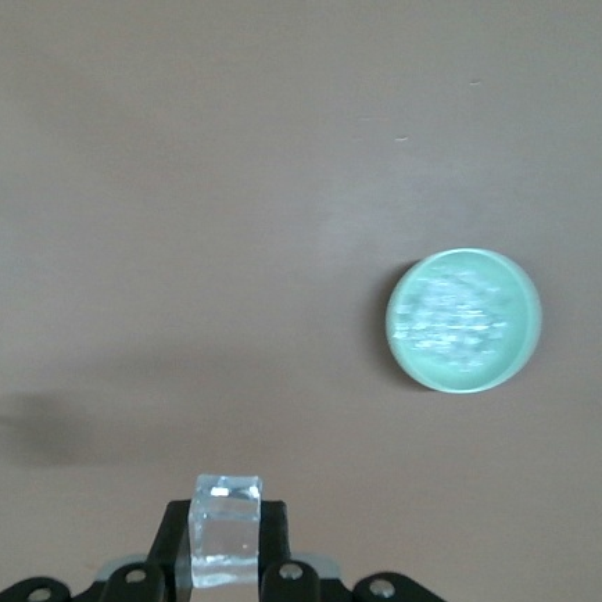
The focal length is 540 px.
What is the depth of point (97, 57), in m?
0.53
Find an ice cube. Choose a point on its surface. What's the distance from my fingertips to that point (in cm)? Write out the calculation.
Where the fingertips would meet: pixel (225, 530), depth ≈ 16.4 cm
Ice cube: pixel (226, 530), depth ≈ 14.1 cm
Forward = object depth − fingertip depth = 14.1 − 16.4 = -2.3 cm
Right of the fingertips ≈ 0.2 cm
Down from the fingertips ≈ -0.8 cm
Total distance = √(forward² + right² + down²) = √((-2.3)² + 0.2² + (-0.8)²) = 2.4 cm
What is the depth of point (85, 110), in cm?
53.3
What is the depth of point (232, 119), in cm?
53.0
